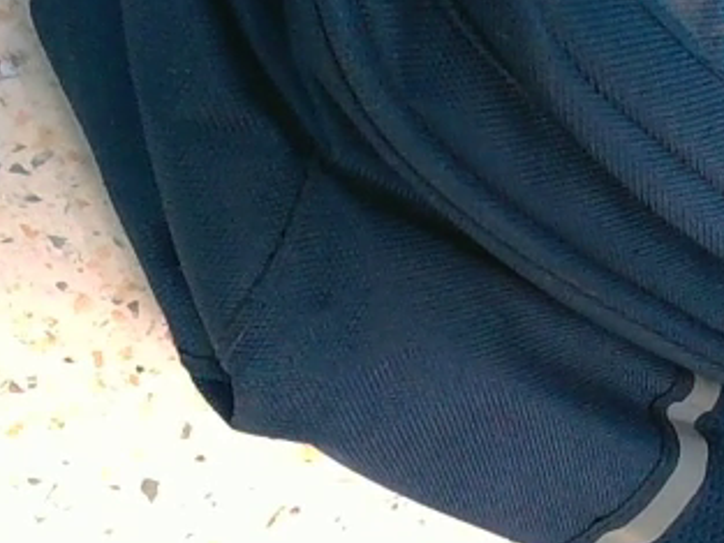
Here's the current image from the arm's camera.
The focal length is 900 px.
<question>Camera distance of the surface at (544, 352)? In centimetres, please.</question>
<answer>15.2</answer>
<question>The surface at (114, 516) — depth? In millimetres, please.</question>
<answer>165</answer>
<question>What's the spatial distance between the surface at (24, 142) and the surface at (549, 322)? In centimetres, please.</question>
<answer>9.1</answer>
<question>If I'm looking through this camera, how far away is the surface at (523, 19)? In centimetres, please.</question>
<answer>11.1</answer>
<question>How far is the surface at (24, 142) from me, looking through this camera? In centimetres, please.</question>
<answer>15.7</answer>
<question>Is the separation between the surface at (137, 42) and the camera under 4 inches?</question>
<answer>Nope.</answer>
